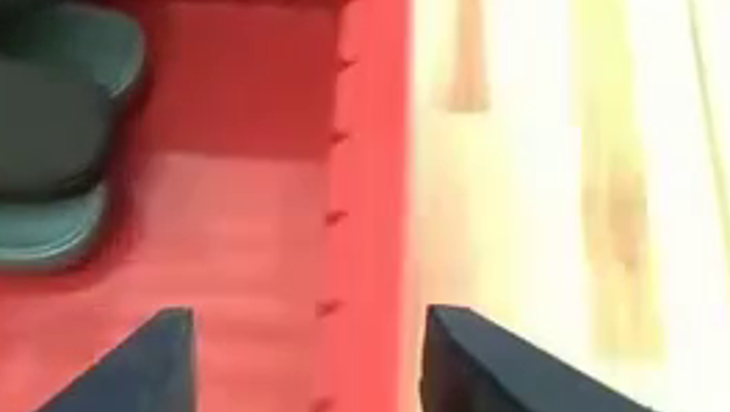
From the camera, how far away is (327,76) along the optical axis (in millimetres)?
566

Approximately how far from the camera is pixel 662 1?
2.036 ft

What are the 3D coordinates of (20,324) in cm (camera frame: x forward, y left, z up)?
(47.3, 19.0, -6.6)

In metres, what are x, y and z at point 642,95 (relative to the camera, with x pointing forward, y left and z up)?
(0.581, -0.168, 0.069)

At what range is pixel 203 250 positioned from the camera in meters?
0.50

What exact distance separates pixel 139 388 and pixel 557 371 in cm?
3.9

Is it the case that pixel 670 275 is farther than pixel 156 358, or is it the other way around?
pixel 670 275

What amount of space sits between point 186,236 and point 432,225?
14.1cm

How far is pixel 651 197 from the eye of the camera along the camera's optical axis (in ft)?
1.79

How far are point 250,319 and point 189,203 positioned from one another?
8.1 centimetres

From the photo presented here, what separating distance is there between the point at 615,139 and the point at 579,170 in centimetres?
3.3

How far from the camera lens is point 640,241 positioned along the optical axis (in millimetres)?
530

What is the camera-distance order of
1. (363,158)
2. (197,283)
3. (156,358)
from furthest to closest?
(197,283)
(363,158)
(156,358)

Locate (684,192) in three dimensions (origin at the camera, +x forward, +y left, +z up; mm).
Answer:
(548, -181, 8)

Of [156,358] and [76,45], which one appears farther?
[76,45]

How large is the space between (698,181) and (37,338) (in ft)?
1.27

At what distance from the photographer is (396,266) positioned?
0.28m

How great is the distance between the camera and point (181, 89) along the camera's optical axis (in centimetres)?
55.5

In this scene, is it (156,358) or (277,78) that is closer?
(156,358)

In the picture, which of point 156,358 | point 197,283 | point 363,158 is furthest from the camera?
point 197,283

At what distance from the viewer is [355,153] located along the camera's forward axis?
304 mm

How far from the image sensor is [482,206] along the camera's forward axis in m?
0.53

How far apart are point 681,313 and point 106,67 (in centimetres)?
35.2
